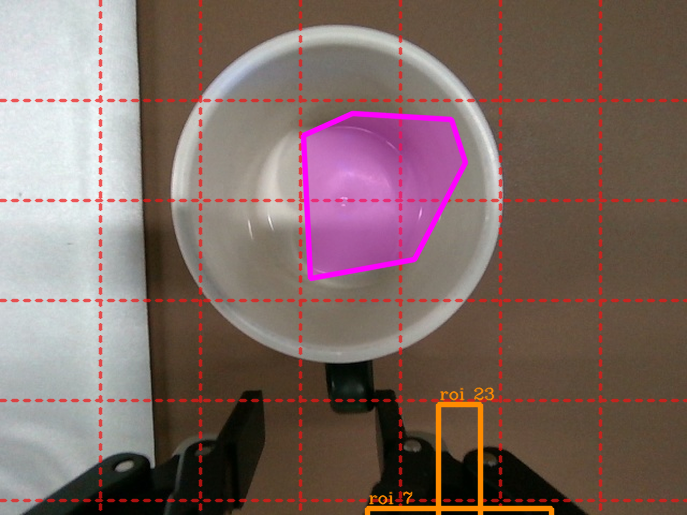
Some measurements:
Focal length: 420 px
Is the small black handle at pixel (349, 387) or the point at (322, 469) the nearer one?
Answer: the small black handle at pixel (349, 387)
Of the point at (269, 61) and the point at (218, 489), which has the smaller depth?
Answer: the point at (218, 489)
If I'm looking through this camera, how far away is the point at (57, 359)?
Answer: 21.9 centimeters
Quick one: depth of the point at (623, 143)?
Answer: 19.7 centimeters
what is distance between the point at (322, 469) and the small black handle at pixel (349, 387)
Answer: 9.7 centimeters
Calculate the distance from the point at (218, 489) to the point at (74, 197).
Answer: 17.9 centimeters
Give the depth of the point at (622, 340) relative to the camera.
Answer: 20.9 centimeters
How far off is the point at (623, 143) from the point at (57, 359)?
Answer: 30.7 centimeters
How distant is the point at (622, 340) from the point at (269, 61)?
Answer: 21.0 centimeters
